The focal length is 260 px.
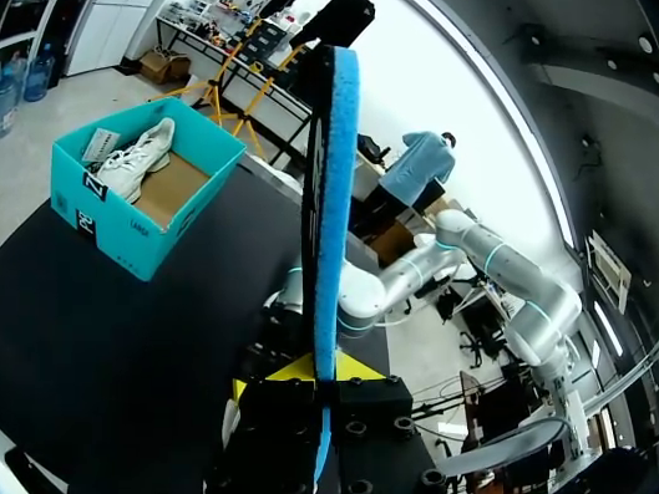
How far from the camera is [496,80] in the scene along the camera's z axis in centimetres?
194.1

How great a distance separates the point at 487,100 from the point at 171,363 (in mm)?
3600

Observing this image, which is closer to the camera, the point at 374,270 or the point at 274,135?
the point at 374,270

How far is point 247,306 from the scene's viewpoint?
1.776ft

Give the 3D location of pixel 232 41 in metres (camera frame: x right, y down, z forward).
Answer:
(-0.980, -2.094, 1.930)

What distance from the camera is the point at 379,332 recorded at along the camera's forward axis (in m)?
0.818

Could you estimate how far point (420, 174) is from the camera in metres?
2.363

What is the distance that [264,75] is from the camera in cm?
213.9

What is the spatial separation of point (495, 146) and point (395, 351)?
278.8cm

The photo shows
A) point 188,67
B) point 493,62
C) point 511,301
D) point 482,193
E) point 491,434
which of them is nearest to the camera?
point 491,434

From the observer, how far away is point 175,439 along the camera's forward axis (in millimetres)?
267

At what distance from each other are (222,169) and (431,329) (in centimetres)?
311.2

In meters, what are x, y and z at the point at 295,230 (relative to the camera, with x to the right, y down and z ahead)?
(-0.109, -0.053, 0.851)

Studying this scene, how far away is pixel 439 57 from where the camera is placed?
2.218 metres

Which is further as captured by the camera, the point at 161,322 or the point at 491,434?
the point at 491,434

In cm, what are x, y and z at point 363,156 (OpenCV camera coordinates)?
(34.4, -93.2, 257.4)

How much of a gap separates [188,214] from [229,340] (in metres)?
0.253

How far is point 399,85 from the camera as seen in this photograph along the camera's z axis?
8.204 ft

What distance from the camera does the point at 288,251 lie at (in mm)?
759

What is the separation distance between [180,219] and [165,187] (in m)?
0.247

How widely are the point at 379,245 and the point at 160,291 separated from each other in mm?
2663

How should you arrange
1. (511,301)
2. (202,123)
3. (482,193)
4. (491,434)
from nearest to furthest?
(202,123), (491,434), (482,193), (511,301)
